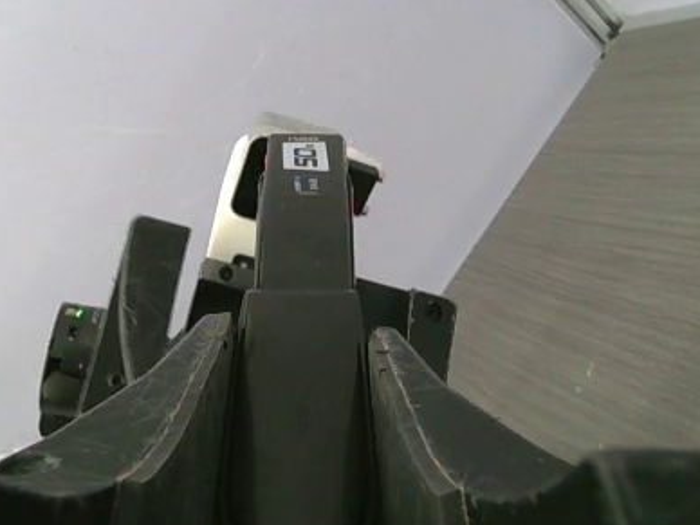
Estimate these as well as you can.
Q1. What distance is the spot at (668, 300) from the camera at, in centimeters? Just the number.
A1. 53.4

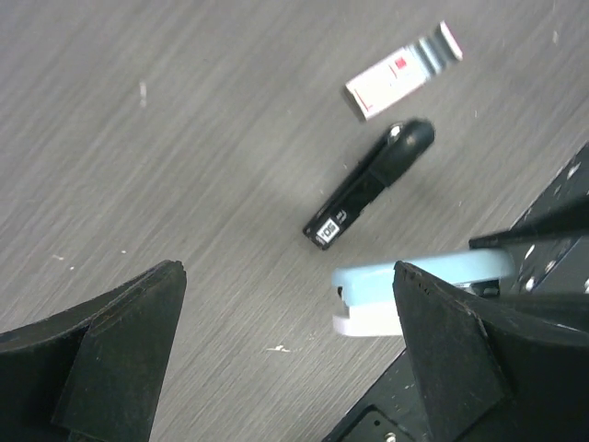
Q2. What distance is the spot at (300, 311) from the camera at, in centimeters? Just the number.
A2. 37.1

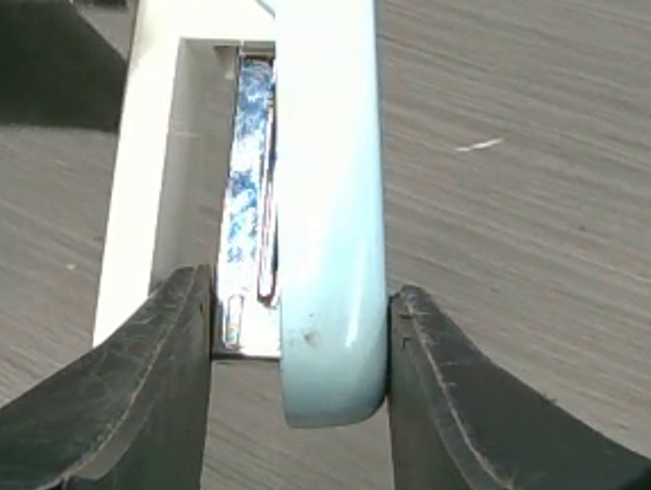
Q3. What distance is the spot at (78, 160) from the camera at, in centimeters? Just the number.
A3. 49.2

